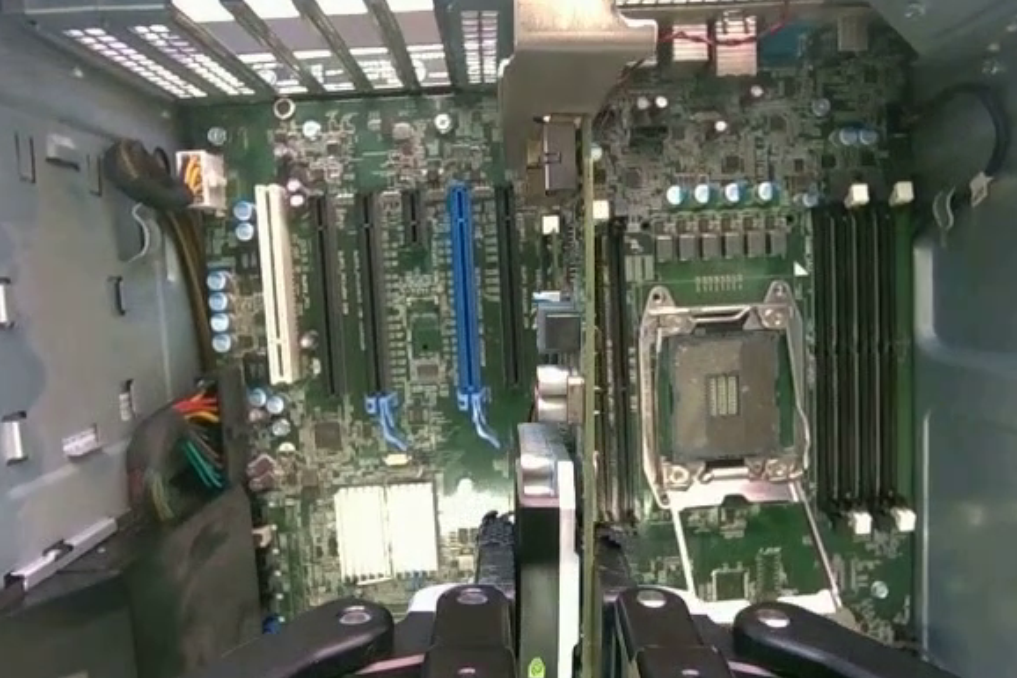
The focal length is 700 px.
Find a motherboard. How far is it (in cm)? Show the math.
Pixel: (398, 284)
Endpoints: (214, 345), (909, 331)
Span in the image = √((909 − 214)² + (345 − 331)²) = 695 px
Real span ≈ 31.7 cm
Distance from the camera = focal length × real span / span in the image = 700 × 31.7 / 695 = 31.9 cm
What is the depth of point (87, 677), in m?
0.193
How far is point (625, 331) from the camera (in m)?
0.314
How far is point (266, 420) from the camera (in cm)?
31.1
